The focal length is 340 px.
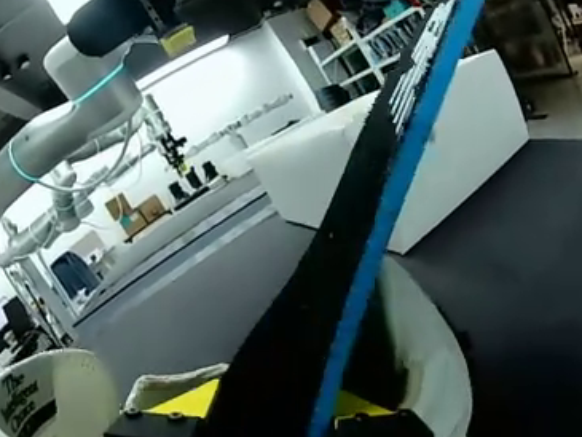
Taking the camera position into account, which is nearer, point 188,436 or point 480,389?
point 188,436

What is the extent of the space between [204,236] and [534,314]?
967 millimetres

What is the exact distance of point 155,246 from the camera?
1463mm

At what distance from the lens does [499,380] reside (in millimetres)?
148

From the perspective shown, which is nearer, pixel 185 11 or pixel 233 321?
pixel 233 321

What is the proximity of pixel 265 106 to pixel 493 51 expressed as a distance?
12.341ft

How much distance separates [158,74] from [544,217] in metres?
4.83

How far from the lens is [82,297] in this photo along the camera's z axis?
2160 mm

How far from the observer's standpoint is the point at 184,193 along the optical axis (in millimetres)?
3896

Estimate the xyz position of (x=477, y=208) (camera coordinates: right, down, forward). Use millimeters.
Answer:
(204, -17, 328)

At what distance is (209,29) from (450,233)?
16.197ft

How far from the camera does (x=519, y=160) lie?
0.37 meters

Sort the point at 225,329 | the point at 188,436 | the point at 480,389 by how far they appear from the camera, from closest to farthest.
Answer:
the point at 188,436
the point at 480,389
the point at 225,329

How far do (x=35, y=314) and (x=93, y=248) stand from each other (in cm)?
260.8

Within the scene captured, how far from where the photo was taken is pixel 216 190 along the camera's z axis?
7.141 feet

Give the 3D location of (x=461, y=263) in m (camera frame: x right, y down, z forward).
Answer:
(0.150, 0.036, 0.265)

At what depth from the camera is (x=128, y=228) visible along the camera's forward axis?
3.99 meters

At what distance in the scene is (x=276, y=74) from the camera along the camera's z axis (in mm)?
4595

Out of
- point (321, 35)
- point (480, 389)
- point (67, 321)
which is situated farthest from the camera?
point (321, 35)

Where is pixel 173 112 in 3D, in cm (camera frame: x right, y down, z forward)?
(-158.6, -149.5, 425.5)

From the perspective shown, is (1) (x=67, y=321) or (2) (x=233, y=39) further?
(2) (x=233, y=39)

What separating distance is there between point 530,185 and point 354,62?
466.6 centimetres

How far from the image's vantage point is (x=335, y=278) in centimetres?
7.7
